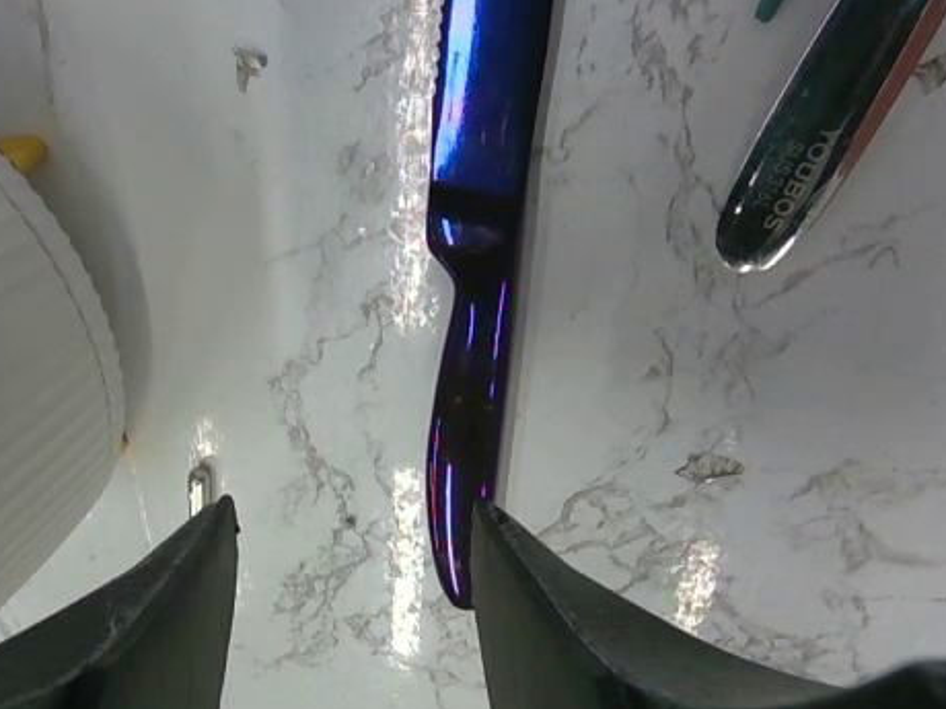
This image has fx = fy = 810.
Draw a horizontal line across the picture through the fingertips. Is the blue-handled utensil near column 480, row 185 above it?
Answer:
Yes.
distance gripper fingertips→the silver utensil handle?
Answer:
4.1 in.
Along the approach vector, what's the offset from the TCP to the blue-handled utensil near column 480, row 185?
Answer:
2.0 in.
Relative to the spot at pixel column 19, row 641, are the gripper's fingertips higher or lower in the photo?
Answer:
Higher.
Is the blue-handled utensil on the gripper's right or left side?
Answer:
Right.
